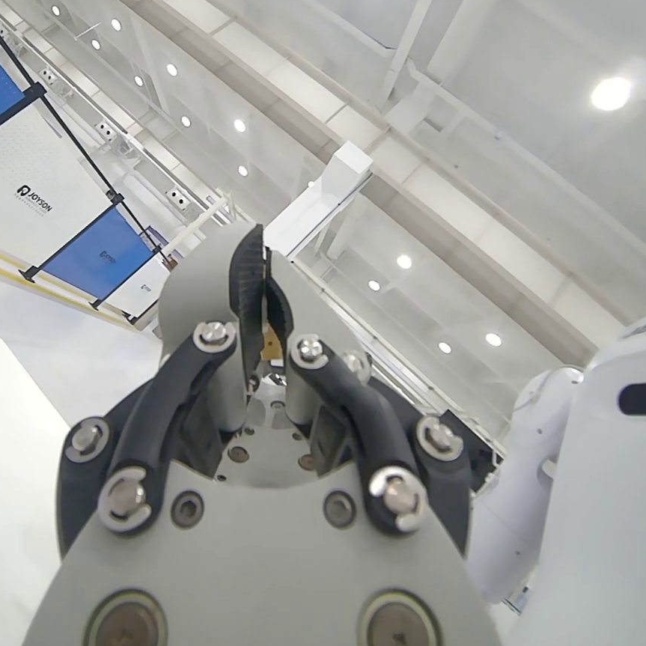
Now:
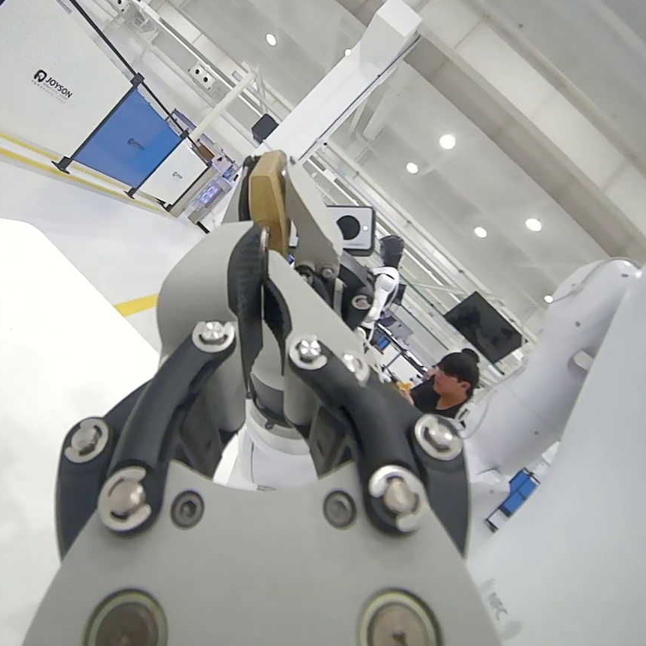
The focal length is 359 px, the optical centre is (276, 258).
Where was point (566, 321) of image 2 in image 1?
[529, 429]
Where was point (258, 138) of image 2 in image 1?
hidden
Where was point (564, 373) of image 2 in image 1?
[535, 484]
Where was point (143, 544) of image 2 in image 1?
on the gripper
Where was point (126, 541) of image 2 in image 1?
on the gripper
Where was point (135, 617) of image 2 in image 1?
on the gripper
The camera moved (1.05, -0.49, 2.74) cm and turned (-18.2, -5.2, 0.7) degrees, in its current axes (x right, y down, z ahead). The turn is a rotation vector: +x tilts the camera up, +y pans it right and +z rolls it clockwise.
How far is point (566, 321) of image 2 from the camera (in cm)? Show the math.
In image 1: (529, 429)
Lens distortion: too large to triangulate
Depth by eye ≈ 45.2 cm
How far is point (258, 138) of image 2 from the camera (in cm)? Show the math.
In image 1: hidden, so can't triangulate
Depth by eye ≈ 652.6 cm
